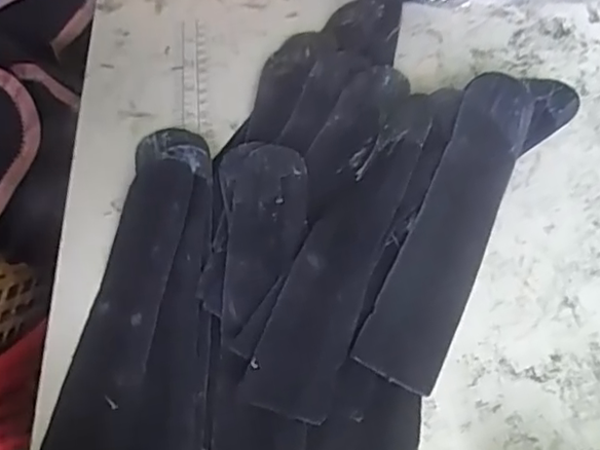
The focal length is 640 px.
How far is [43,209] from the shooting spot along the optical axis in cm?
73.9

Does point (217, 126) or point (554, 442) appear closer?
point (554, 442)

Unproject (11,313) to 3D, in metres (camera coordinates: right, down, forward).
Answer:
(-0.406, 0.125, 0.922)

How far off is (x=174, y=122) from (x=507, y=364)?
22.7 centimetres

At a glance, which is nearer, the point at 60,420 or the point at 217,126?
the point at 60,420

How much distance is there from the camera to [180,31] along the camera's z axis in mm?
429

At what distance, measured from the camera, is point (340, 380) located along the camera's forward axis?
25.0cm

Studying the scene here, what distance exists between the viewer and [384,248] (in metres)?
0.283

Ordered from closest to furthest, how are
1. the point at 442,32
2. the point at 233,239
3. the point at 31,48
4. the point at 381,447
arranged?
the point at 381,447 → the point at 233,239 → the point at 442,32 → the point at 31,48

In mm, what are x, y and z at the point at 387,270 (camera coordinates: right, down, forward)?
(38, 20, 277)

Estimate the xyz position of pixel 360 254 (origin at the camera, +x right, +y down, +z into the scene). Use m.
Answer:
(0.027, 0.013, 0.282)

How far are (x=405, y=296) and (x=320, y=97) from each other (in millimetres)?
139

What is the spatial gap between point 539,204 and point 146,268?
0.629 ft

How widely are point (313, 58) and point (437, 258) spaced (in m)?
0.159

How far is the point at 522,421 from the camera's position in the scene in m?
0.244

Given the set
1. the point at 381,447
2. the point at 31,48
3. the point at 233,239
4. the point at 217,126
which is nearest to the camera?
the point at 381,447

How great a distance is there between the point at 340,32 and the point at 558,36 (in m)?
0.136

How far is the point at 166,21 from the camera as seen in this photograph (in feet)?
1.447

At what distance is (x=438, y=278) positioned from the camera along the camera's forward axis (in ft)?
0.925

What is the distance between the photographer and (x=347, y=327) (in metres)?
0.263

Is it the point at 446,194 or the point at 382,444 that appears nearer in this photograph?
the point at 382,444

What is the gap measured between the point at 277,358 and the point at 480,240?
0.368 ft

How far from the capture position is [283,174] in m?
0.319
